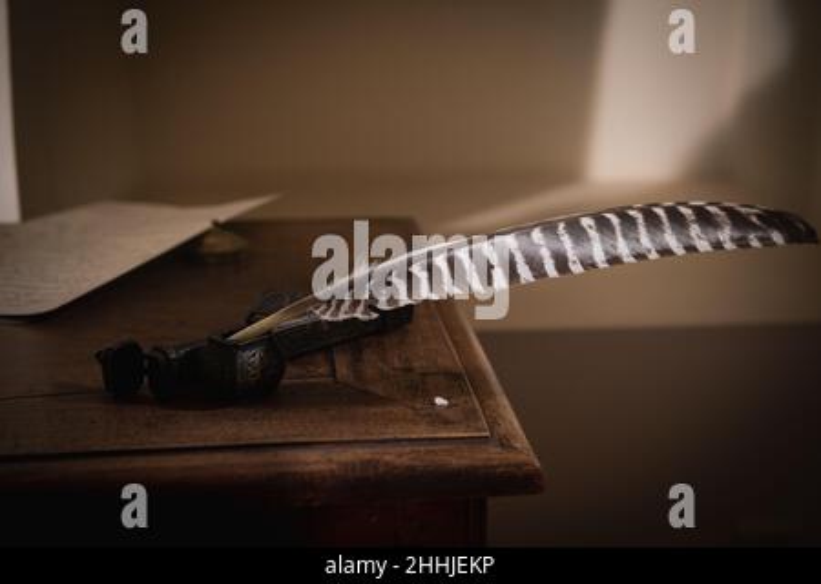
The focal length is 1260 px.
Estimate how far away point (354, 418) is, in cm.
61.7
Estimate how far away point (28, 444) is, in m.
0.59
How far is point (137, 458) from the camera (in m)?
0.58
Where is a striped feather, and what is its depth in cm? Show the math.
Position in the image: (593, 247)
Endpoints: (320, 309), (805, 221)
Apparent span = sqrt((805 - 320)^2 + (309 - 221)^2) = 493 px
Real span: about 26.0 cm
Distance from the camera = focal length * real span / apparent span = 1260 * 26.0 / 493 = 66.5 cm
